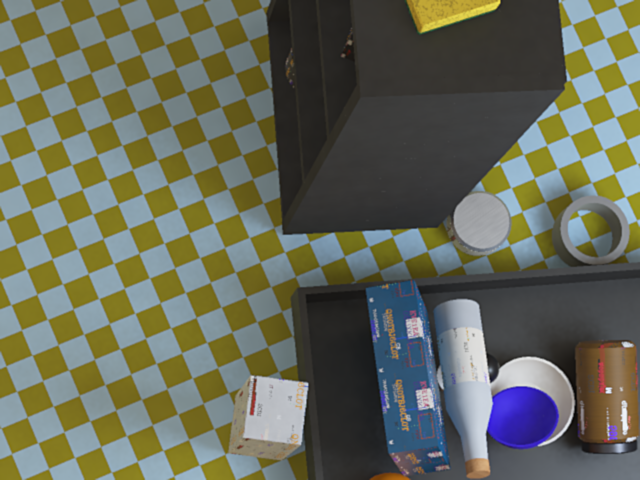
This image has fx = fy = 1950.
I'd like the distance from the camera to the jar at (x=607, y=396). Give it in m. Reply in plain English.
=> The depth is 2.56 metres.
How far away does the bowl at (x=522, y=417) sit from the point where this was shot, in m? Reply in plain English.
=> 2.58 metres, roughly.
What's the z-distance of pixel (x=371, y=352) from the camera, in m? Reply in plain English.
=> Maybe 2.62 metres.
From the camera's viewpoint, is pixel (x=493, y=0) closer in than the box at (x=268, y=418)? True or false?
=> True
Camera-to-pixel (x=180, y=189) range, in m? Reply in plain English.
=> It's roughly 2.63 metres from the lens.
